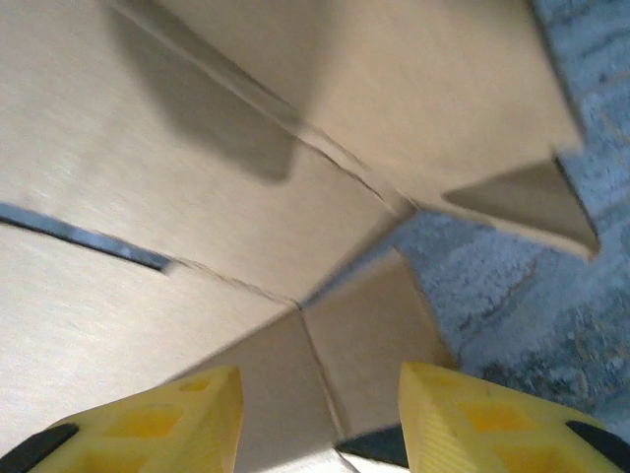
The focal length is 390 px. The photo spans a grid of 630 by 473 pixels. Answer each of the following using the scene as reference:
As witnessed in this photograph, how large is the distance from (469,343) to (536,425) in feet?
0.513

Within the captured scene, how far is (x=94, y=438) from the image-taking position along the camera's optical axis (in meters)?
0.061

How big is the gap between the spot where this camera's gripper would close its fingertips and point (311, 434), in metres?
0.051

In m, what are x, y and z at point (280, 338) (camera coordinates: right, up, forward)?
(-0.014, -0.040, 0.151)

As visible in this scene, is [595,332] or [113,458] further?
[595,332]

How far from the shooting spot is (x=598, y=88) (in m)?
0.181

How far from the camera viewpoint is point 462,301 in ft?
0.693

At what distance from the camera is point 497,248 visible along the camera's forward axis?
0.665 ft

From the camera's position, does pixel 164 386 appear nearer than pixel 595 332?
Yes

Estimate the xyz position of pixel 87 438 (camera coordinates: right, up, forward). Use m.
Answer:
(-0.037, -0.032, 0.061)

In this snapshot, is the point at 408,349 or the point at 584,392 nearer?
the point at 408,349

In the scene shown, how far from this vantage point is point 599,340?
18.1 cm

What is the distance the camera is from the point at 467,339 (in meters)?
0.210

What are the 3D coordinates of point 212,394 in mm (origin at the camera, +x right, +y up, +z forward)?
(-21, -31, 75)

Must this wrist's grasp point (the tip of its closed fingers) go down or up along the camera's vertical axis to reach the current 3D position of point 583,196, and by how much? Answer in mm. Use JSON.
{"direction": "up", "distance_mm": 55}

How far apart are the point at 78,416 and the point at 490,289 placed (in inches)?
7.56

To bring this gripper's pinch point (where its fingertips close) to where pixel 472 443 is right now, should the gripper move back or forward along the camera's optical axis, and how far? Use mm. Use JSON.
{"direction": "back", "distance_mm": 36}

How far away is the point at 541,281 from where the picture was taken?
0.193m

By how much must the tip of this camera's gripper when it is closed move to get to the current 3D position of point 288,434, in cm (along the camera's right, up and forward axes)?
(-1.1, -3.5, 4.3)

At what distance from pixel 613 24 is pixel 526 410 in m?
0.199

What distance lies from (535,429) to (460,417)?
0.011m

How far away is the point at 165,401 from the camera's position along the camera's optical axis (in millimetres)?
73

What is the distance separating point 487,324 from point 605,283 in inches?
2.26

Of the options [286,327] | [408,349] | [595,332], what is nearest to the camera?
[408,349]

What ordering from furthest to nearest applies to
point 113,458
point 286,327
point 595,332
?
point 595,332 > point 286,327 > point 113,458

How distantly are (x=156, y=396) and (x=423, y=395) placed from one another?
53 millimetres

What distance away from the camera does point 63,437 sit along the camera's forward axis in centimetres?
6.2
